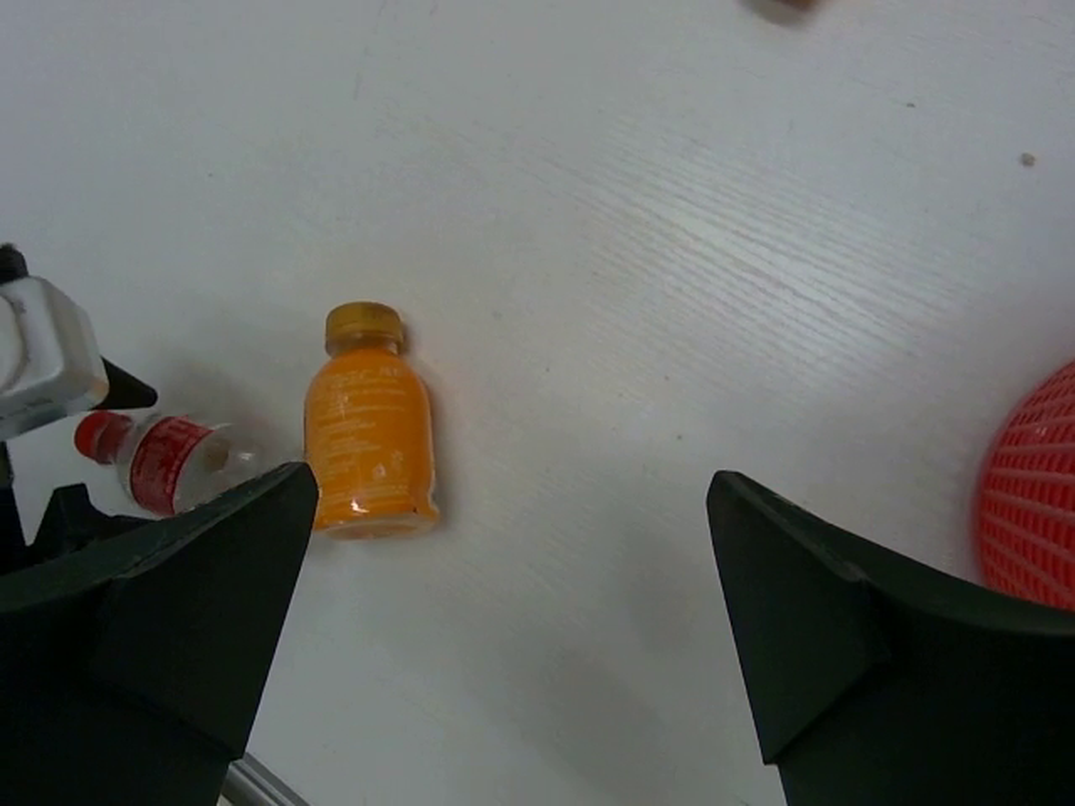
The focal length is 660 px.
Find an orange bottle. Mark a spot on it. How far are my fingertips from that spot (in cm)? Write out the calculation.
Where the fingertips would meet: pixel (510, 486), depth ≈ 14.9 cm
Orange bottle: pixel (367, 402), depth ≈ 31.6 cm
Ahead = object depth - fingertip depth = 31.6 - 14.9 = 16.7 cm
Right of the fingertips ≈ -7.6 cm
Down from the fingertips ≈ -2.2 cm
Total distance = sqrt(ahead^2 + right^2 + down^2) = sqrt(16.7^2 + (-7.6)^2 + (-2.2)^2) = 18.5 cm
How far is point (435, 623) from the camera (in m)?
0.368
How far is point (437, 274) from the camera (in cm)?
37.2
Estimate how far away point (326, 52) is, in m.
0.395
